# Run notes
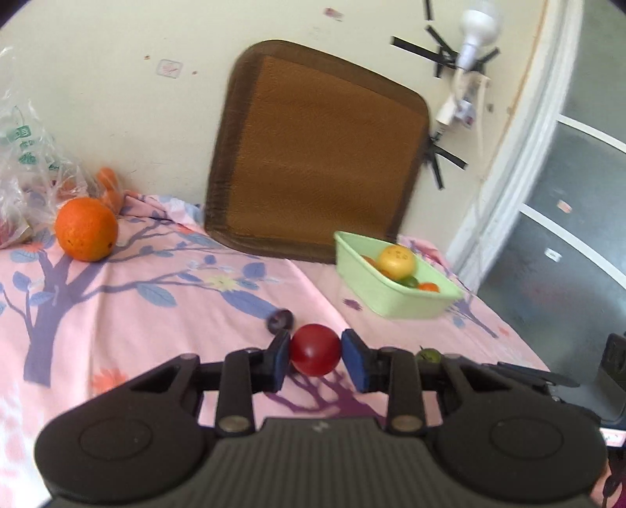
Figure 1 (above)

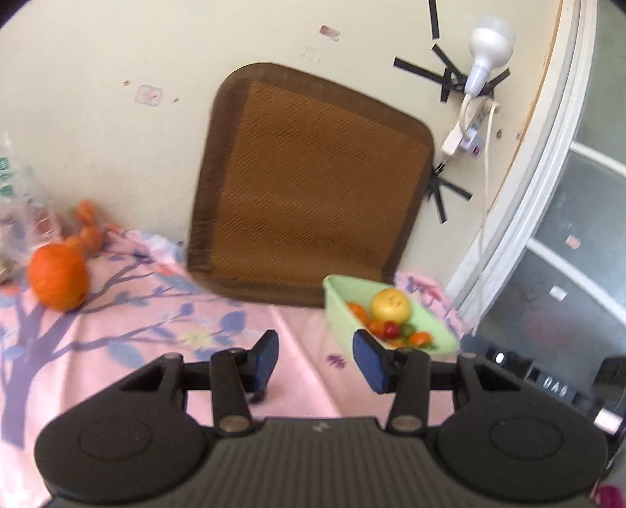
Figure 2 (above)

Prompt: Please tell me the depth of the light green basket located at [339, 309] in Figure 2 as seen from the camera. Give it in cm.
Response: Maybe 35.9 centimetres.

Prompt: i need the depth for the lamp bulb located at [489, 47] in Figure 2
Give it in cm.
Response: 30.1 centimetres.

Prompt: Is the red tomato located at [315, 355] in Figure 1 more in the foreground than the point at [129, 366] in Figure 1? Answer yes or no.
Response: Yes.

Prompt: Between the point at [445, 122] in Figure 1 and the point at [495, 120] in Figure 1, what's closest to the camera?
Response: The point at [445, 122] in Figure 1 is in front.

